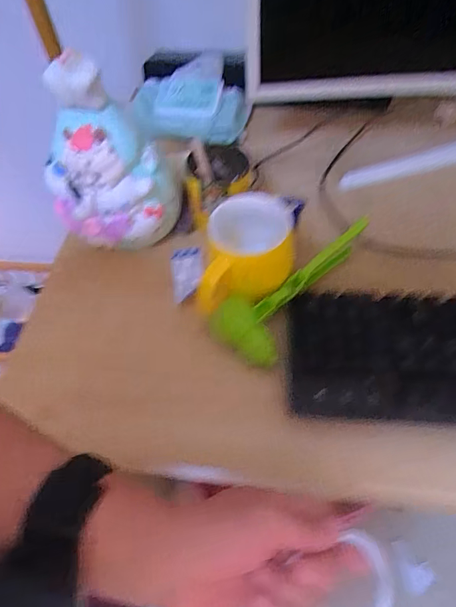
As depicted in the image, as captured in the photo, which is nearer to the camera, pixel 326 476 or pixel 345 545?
pixel 345 545

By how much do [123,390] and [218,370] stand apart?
0.092 m

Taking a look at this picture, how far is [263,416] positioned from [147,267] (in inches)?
8.71

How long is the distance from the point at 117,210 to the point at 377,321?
0.283m

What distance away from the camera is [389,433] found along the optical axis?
369mm

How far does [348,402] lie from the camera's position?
0.366 m

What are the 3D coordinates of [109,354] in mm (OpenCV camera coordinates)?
(-121, 52, 433)

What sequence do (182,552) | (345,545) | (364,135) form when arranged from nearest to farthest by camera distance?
(182,552) → (345,545) → (364,135)

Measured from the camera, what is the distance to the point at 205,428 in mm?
391

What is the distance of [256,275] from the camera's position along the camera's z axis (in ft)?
1.315

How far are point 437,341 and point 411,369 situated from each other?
0.126 feet

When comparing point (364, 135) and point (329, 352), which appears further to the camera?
point (364, 135)

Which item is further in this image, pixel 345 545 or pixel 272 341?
pixel 272 341

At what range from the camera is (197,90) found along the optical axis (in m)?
0.616

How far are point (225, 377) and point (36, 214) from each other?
818mm

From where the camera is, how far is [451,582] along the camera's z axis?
35.62 inches

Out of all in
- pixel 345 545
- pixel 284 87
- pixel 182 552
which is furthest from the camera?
pixel 284 87

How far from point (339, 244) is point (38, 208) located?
32.42 inches

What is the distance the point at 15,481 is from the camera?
0.278 meters

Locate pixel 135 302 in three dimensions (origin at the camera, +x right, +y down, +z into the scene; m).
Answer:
(-0.104, -0.001, 0.476)

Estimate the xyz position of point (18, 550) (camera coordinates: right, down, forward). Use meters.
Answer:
(-0.116, 0.137, 0.235)

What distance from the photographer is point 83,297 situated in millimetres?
486

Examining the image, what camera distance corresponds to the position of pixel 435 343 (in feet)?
1.232
